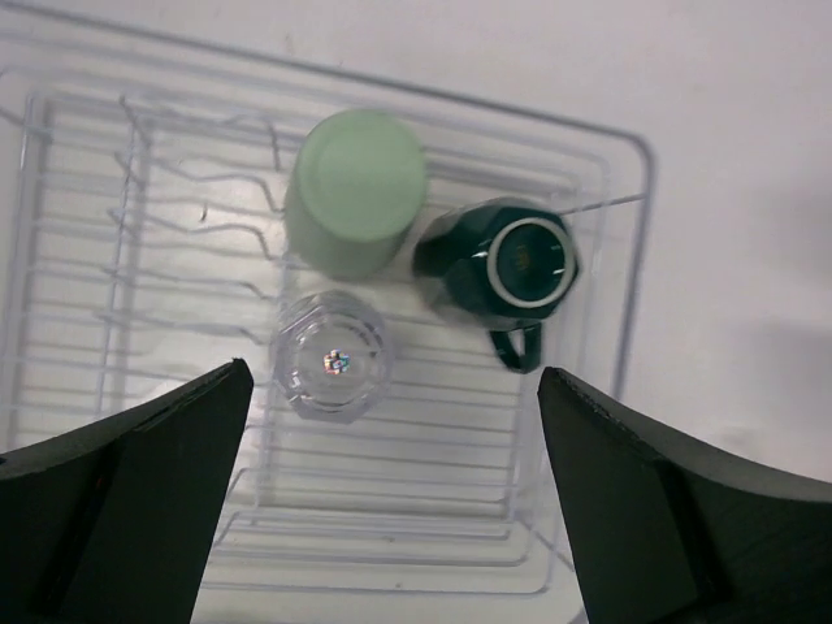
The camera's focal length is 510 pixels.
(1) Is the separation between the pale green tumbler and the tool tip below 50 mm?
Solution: Nope
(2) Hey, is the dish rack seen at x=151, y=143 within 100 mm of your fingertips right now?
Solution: Nope
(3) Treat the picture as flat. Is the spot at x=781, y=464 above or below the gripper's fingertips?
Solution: Below
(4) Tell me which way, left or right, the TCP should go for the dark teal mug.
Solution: right
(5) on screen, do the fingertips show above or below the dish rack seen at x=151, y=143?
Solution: Below
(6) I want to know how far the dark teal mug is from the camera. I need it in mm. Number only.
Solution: 261
